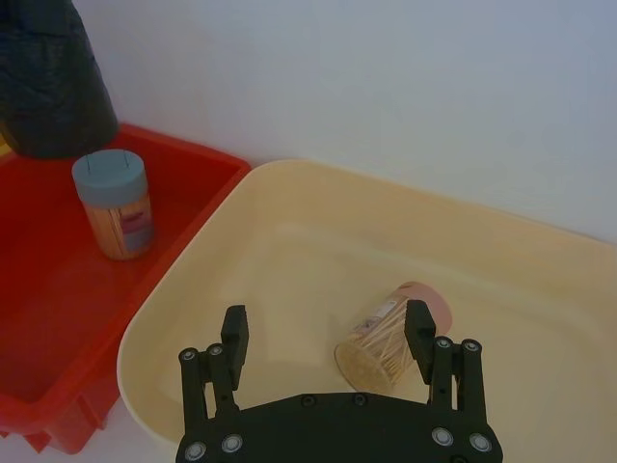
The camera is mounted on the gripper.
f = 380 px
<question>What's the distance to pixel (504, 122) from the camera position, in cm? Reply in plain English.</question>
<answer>In this image, the depth of pixel (504, 122) is roughly 27.3cm.</answer>
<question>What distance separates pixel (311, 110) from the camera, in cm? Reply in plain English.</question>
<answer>Measured from the camera, pixel (311, 110) is 31.0cm away.</answer>
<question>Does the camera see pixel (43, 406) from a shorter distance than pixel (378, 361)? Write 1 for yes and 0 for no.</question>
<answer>1</answer>
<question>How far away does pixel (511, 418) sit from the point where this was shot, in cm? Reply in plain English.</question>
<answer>Seen from the camera, pixel (511, 418) lies at a depth of 26.5cm.</answer>
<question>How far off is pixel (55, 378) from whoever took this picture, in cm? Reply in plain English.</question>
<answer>Seen from the camera, pixel (55, 378) lies at a depth of 23.8cm.</answer>
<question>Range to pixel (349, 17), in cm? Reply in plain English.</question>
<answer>The estimated depth of pixel (349, 17) from the camera is 25.9cm.</answer>
